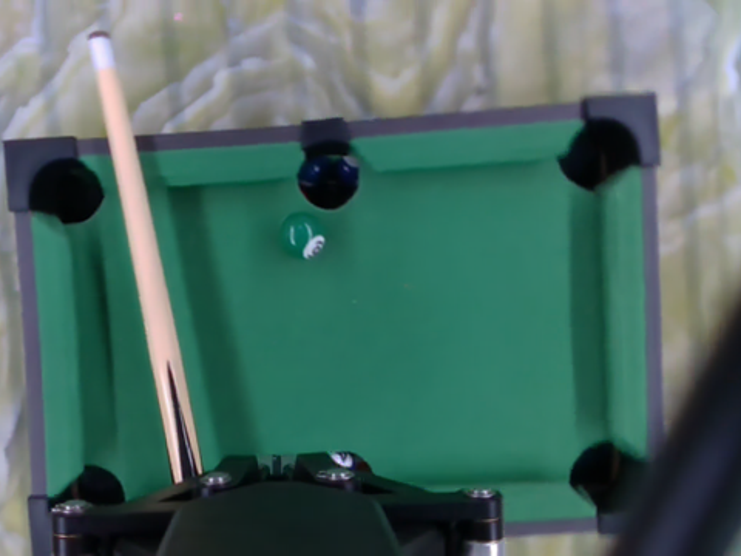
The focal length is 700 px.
| the wooden cue stick distance to camera | 369 millimetres |
| the green ball depth estimate | 374 millimetres |
| the green ball grasp width | 23 millimetres |
| range the wooden cue stick at pixel <144, 247> to the green ball at pixel <301, 233> | 84 millimetres |
